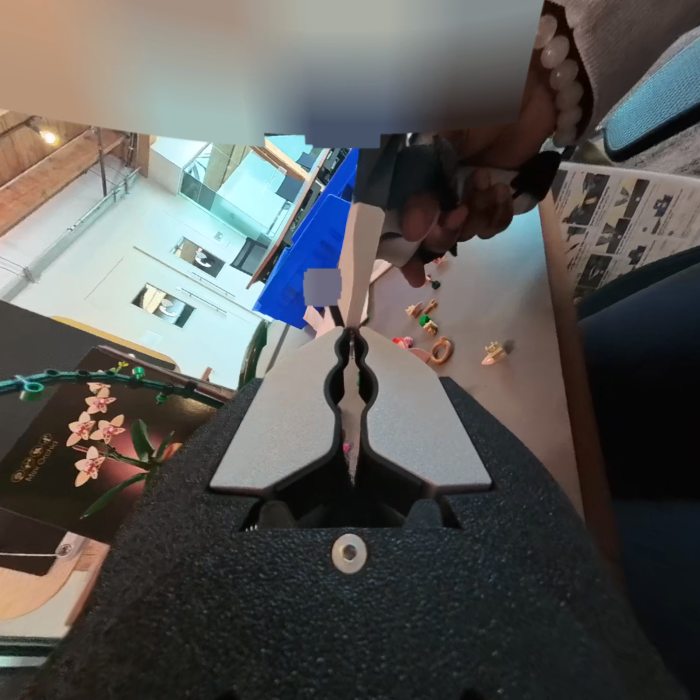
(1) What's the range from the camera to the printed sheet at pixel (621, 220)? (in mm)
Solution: 548
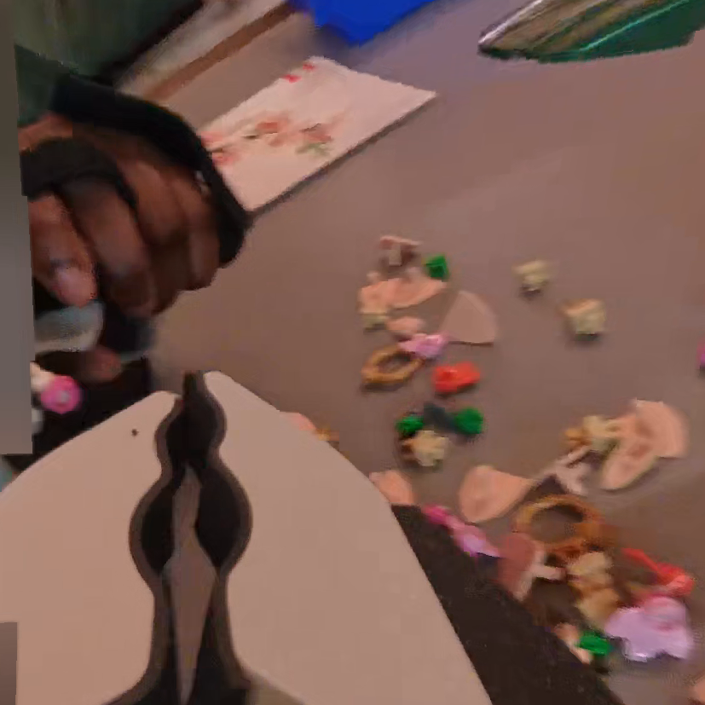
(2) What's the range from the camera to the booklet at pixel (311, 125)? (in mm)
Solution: 483
